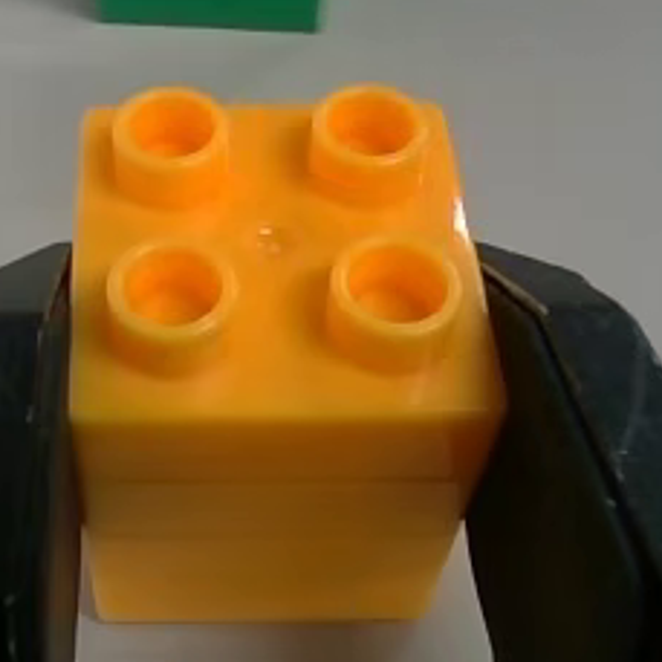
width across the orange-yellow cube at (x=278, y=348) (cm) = 3
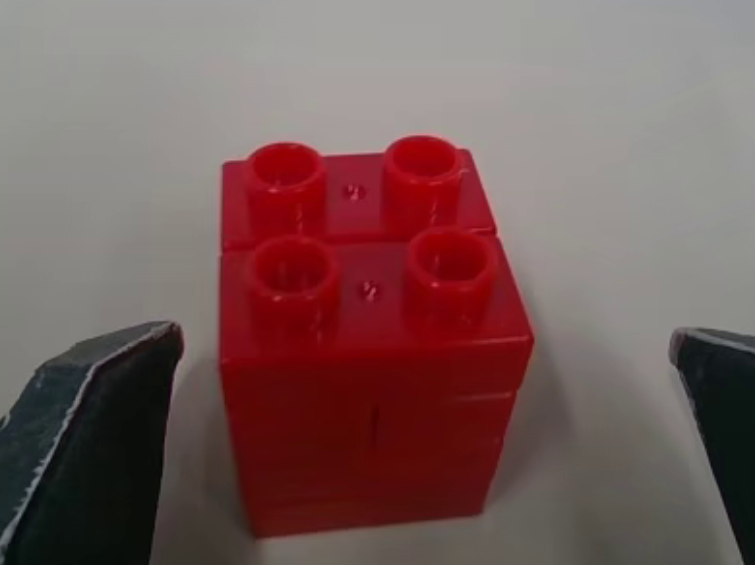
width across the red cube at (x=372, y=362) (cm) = 3
